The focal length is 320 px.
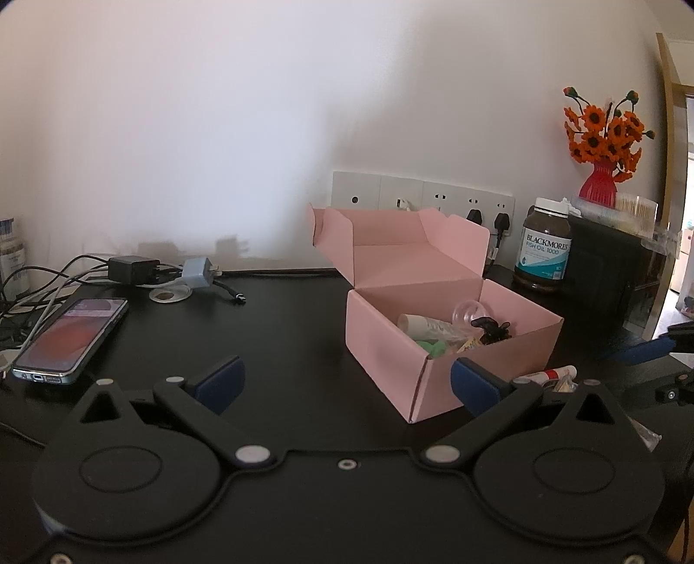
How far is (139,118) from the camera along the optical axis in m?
0.368

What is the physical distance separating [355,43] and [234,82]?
21.3 centimetres

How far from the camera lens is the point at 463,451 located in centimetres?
6.0

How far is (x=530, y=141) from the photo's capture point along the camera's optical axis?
617 mm

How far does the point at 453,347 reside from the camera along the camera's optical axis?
27.4 centimetres

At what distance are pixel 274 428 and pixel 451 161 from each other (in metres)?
0.557

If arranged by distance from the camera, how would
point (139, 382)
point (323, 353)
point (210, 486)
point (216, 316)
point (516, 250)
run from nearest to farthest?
point (210, 486), point (139, 382), point (323, 353), point (216, 316), point (516, 250)

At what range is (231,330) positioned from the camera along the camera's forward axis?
31.1cm

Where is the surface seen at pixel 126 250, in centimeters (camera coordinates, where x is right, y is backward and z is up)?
(-35.2, -42.7, 5.1)

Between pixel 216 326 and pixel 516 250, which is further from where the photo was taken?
pixel 516 250

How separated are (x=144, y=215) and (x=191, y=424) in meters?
0.471

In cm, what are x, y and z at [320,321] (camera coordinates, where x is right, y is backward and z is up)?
(-3.0, -35.5, -4.2)

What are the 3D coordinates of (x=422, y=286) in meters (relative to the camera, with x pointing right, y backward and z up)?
(0.075, -0.319, -0.003)

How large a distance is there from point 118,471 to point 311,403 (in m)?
0.191

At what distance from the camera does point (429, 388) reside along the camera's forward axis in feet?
0.656

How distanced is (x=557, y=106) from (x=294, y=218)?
0.721m

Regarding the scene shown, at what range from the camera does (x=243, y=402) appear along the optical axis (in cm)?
21.7

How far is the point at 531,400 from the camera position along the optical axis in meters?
0.078

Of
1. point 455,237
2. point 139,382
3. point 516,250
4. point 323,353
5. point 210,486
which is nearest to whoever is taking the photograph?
point 210,486

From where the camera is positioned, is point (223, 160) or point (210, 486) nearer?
point (210, 486)

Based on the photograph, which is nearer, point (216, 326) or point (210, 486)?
point (210, 486)

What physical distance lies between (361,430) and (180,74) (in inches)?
20.40

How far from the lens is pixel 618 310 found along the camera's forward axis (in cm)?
43.0
